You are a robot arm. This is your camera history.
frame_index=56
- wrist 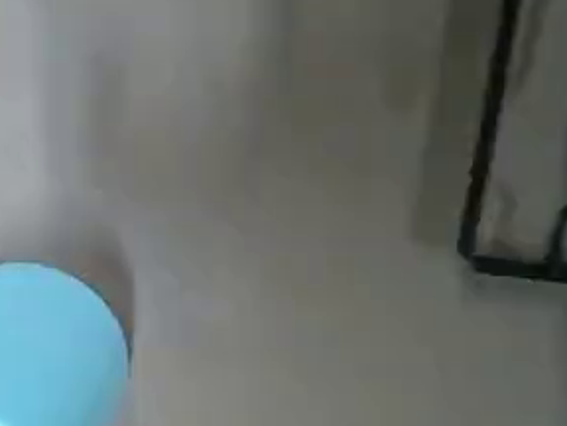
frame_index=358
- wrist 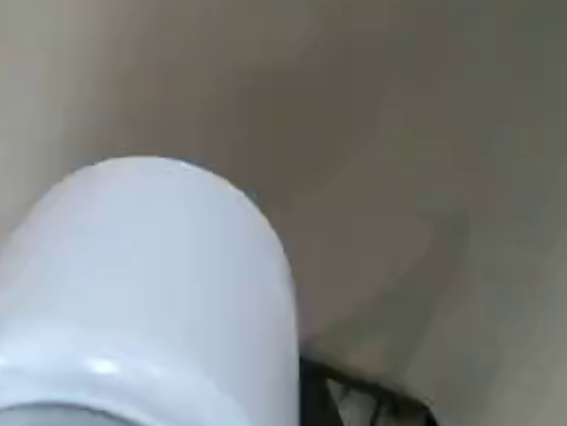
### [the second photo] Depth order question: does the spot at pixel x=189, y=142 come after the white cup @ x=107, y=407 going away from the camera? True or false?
true

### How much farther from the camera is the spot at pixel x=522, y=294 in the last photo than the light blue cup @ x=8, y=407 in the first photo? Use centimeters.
16.7 cm

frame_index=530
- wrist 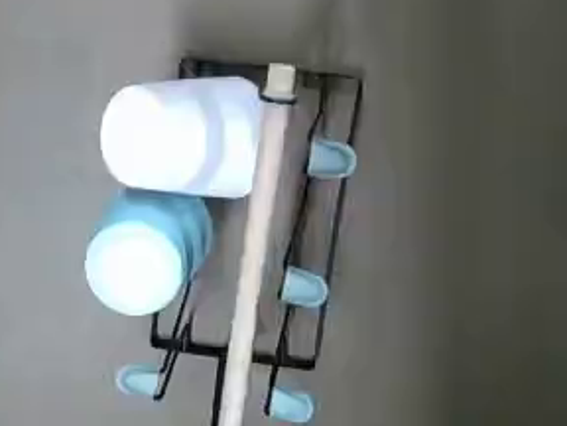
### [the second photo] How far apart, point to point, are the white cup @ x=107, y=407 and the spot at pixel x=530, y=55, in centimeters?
about 28.9 cm

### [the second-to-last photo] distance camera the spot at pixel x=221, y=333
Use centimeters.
about 11.1 cm

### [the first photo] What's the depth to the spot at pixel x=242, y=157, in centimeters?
about 24.6 cm

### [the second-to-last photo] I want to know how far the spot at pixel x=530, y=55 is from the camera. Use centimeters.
about 33.8 cm

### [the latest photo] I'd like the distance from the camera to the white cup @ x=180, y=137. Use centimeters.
about 41.9 cm

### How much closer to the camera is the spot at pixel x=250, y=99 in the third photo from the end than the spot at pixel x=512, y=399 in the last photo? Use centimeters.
39.0 cm

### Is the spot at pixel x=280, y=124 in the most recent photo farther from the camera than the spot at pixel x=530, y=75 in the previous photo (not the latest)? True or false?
true

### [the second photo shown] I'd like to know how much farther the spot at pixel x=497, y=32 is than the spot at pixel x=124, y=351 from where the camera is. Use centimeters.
about 23.8 cm

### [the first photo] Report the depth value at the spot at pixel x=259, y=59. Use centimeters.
about 23.9 cm

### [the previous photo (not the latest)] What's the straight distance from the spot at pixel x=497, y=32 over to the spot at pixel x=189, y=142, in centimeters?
about 13.6 cm

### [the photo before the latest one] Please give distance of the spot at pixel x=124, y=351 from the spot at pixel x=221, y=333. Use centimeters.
about 1.9 cm

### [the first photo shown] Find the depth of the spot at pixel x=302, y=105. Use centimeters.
about 24.3 cm

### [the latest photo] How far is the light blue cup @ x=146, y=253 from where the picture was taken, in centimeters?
about 42.1 cm

